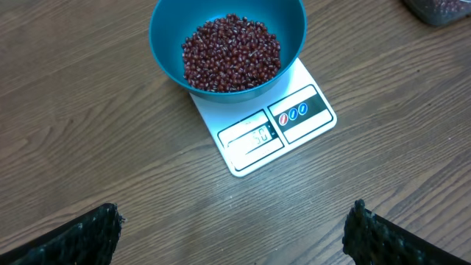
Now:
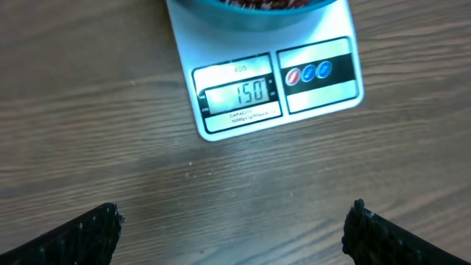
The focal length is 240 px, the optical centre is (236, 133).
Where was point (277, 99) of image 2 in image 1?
[277, 136]
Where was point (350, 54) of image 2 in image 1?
[317, 93]
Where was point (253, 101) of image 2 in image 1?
[262, 142]
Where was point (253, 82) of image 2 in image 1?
[258, 130]
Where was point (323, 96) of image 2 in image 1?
[308, 125]
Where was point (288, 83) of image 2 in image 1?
[281, 124]
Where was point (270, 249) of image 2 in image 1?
[308, 250]
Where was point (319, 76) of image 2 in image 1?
[301, 114]
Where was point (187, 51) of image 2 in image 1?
[211, 123]
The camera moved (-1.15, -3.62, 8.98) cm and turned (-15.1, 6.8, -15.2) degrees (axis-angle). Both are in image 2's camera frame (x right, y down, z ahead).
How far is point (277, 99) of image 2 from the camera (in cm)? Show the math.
Same point in image 1: (277, 136)
Lens distortion: small
Corrected for the turn = (277, 136) rotated by (15.1, -6.8, 15.2) degrees = (255, 80)
Shift in x = 255 - 277 = -22 px
Pixels from centre = 255 - 236 = 19 px
Depth = (focal length · move right - pixels from centre · move ahead) / shift = (240 · (-1.15) - 19 · 8.98) / (-22) = (-276 - 170.62) / (-22) = -446.62 / (-22) = 20.3 cm
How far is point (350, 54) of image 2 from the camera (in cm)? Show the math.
Same point in image 1: (317, 93)
Lens distortion: small
Corrected for the turn = (317, 93) rotated by (15.1, -6.8, 15.2) degrees = (307, 47)
Shift in x = 307 - 350 = -43 px
Pixels from centre = 307 - 236 = 71 px
Depth = (focal length · move right - pixels from centre · move ahead) / shift = (240 · (-1.15) - 71 · 8.98) / (-43) = (-276 - 637.58) / (-43) = -913.58 / (-43) = 21.2 cm
